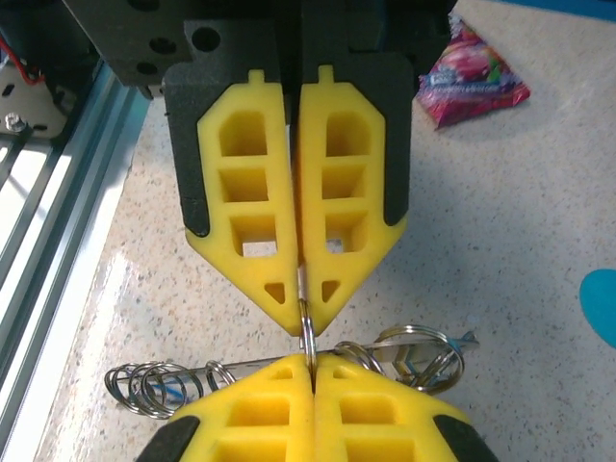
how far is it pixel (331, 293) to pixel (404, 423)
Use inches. Approximately 1.5 inches.
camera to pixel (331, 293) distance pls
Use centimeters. Around 9.5 centimeters.
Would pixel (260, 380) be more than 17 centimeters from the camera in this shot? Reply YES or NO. NO.
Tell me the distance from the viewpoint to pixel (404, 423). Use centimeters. About 6.2 centimeters.
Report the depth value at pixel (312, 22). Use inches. Somewhere near 3.3 inches.
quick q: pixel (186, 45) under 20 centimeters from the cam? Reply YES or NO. YES.
